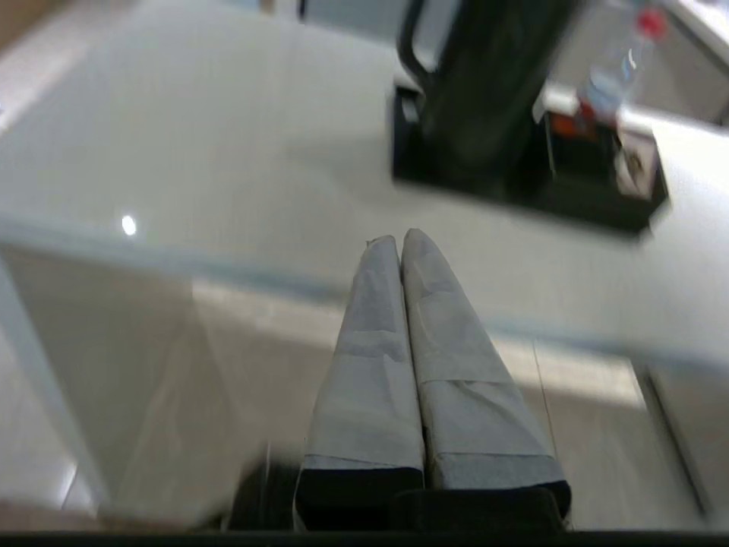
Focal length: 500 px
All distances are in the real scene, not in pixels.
Distance (the point at (153, 510), the point at (131, 42)): 0.985 meters.
Distance (the point at (127, 507), the point at (582, 444)): 1.260 meters.
Distance (the point at (449, 52), the point at (181, 162)): 0.334 meters.
depth of the point at (449, 52): 0.584 meters.
the point at (153, 510) observed depth: 1.126 meters.
the point at (131, 42) or the point at (181, 162) in front: The point at (181, 162).
distance from camera to the point at (462, 170): 0.654 meters.
